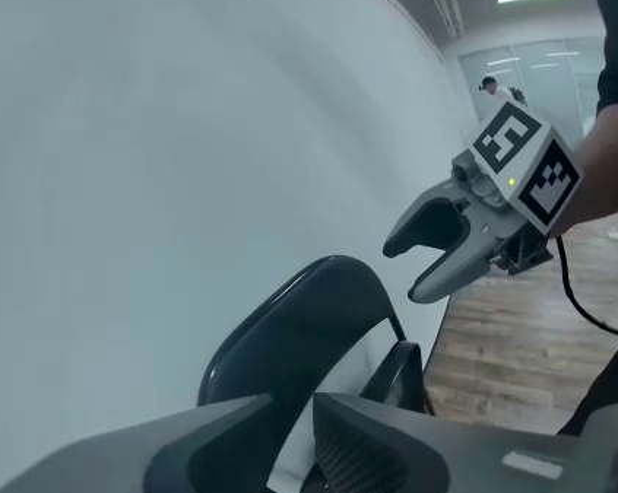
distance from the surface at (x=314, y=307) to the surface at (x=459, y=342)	1.16 meters
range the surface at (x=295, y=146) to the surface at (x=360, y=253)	0.25 meters
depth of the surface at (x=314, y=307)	0.34 meters
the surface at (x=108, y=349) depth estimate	0.15 meters
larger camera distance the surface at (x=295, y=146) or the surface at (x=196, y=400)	the surface at (x=295, y=146)
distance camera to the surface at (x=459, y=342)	1.03 meters
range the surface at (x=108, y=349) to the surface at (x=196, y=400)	0.12 meters
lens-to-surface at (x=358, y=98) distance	0.52 meters
